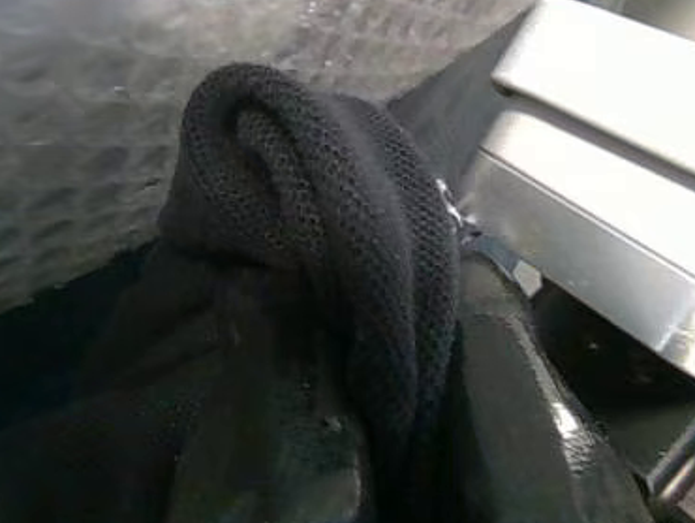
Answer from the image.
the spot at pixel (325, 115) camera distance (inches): 2.8
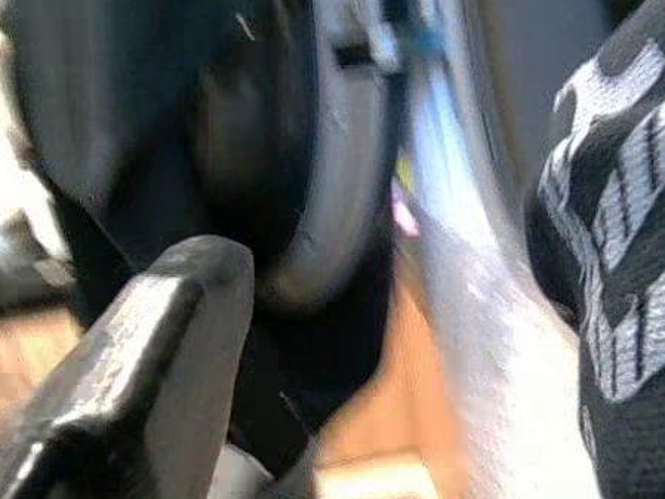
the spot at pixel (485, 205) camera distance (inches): 11.2
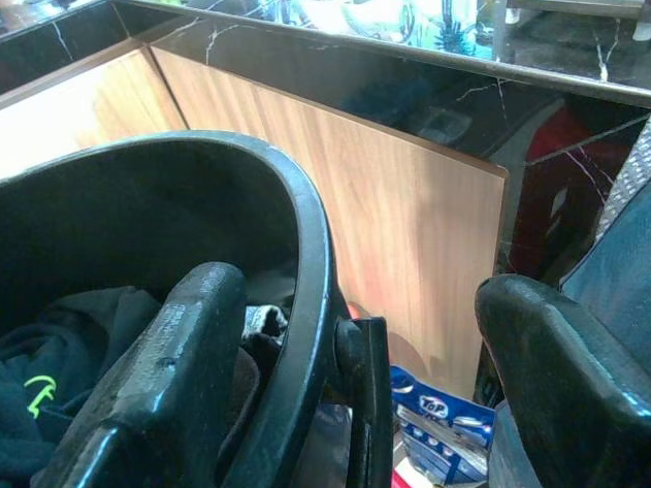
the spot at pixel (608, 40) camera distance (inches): 12.4
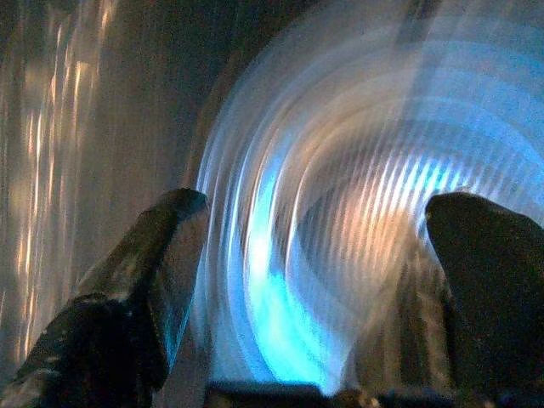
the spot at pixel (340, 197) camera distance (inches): 18.3
